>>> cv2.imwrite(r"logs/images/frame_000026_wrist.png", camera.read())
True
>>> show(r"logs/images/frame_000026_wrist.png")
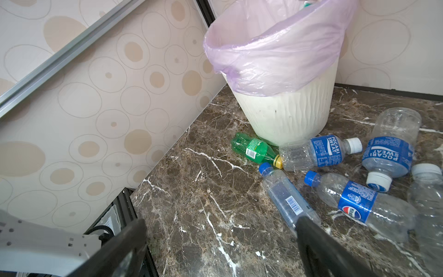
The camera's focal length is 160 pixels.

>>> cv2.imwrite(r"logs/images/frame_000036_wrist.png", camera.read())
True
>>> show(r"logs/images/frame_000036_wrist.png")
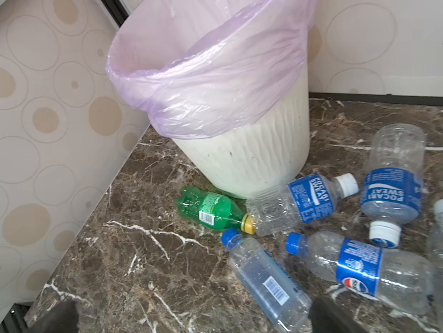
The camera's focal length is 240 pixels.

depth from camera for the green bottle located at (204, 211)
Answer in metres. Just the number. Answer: 0.43
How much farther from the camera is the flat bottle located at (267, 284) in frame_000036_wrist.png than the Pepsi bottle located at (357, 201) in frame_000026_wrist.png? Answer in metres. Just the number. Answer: 0.06
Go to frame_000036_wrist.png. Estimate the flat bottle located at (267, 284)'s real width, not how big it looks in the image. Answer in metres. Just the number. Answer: 0.05
